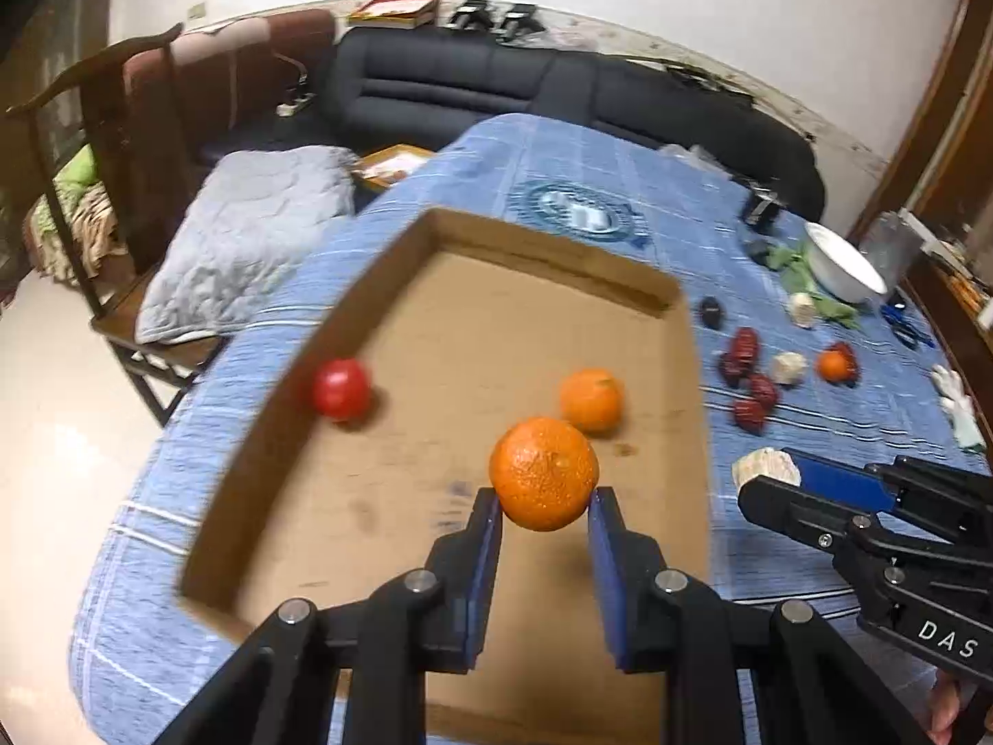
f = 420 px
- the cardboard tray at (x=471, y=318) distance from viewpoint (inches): 10.6
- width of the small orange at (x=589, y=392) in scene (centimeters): 3.4
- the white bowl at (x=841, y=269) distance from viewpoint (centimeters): 42.9
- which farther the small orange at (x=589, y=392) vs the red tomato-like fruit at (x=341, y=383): small orange
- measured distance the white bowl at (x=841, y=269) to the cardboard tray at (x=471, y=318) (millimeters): 473
